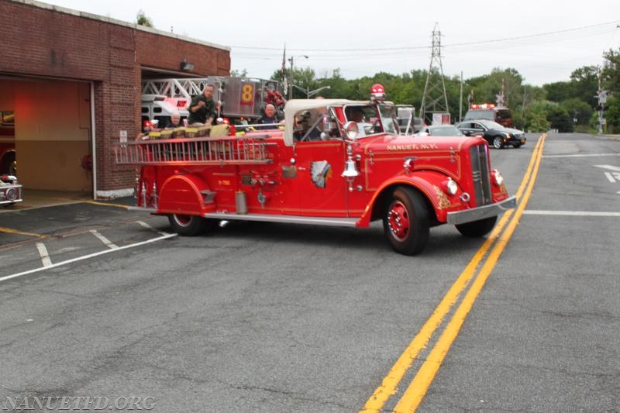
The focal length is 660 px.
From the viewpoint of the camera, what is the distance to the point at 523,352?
5.14m

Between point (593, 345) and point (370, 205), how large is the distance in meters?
4.49

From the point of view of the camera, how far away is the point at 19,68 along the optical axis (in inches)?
578

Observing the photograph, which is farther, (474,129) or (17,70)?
(474,129)

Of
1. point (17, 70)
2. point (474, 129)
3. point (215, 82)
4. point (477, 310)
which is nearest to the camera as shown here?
point (477, 310)

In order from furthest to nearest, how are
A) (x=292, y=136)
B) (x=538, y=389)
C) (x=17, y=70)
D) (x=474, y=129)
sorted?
(x=474, y=129), (x=17, y=70), (x=292, y=136), (x=538, y=389)

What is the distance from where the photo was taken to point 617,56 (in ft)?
184

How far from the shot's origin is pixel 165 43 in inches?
768

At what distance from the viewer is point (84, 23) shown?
53.7 feet

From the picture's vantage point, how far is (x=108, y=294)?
7445 mm

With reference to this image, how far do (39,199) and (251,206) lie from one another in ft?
29.6

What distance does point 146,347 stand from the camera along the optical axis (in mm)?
5547

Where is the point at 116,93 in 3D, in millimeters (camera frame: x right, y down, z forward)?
(-5137, -3006, 17594)

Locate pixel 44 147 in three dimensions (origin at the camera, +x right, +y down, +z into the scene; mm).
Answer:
(-7885, -1750, 19672)

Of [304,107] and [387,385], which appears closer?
[387,385]

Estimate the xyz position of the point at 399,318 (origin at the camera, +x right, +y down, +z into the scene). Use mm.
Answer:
(828, 1032, 6125)

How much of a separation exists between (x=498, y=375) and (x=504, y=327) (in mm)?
1136

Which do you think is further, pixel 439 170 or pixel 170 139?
pixel 170 139

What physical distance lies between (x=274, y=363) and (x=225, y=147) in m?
6.37

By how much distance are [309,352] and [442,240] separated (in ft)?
17.2

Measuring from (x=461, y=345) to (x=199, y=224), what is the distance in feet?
22.8

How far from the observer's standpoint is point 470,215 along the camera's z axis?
888 centimetres

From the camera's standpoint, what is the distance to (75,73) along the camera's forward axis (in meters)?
16.2
